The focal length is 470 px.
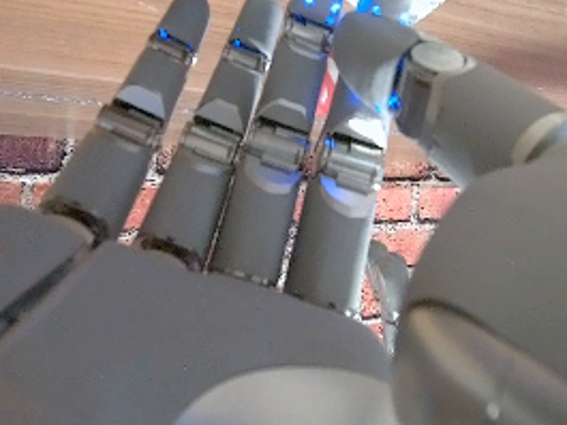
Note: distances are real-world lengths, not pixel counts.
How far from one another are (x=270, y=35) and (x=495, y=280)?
8.3cm

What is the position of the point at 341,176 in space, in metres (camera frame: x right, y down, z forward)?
(0.012, -0.007, 0.096)

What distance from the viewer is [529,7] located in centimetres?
15.9

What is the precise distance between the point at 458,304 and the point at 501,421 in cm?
1.2

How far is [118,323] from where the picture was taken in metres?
0.069

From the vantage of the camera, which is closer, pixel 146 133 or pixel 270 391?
pixel 270 391

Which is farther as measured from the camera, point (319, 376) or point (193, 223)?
point (193, 223)

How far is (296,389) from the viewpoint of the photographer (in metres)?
0.067

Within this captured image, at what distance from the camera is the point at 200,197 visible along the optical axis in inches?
3.79

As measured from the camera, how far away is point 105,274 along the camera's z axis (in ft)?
0.241

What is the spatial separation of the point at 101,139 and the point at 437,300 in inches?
2.80

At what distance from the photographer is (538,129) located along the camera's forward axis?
71mm

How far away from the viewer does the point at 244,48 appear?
0.114m

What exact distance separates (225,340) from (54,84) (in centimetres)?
27.3

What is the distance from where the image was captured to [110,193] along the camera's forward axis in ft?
0.301

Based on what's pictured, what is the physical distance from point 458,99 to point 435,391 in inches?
1.78

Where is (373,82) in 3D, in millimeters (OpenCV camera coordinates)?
(18, -24, 90)

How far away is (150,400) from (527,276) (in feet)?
0.159

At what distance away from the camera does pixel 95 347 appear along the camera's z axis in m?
0.066

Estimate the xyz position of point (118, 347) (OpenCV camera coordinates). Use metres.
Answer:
(-0.022, 0.017, 0.067)
